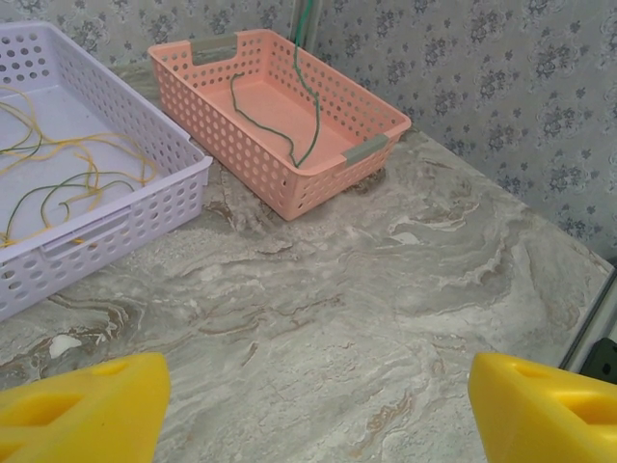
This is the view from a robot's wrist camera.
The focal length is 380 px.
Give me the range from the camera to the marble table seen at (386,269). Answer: 42.3 cm
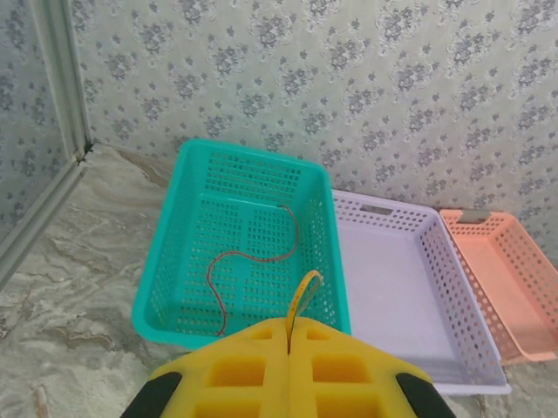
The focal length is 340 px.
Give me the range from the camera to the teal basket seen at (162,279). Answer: 44.5 cm
